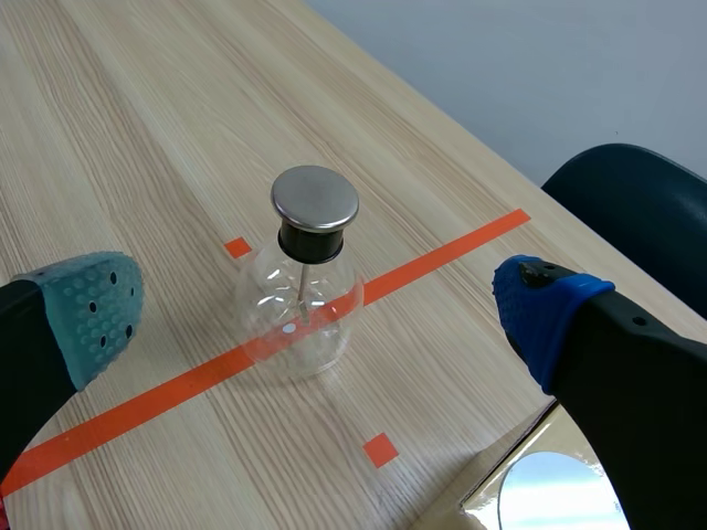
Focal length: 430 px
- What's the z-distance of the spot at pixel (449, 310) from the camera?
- around 39.7 cm
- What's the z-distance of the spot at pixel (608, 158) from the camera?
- around 53.9 cm
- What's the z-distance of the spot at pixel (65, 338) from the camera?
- around 8.6 cm
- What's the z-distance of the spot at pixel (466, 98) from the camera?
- around 92.7 cm
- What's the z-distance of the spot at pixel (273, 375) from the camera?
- around 32.7 cm
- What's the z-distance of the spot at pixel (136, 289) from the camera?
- around 10.6 cm
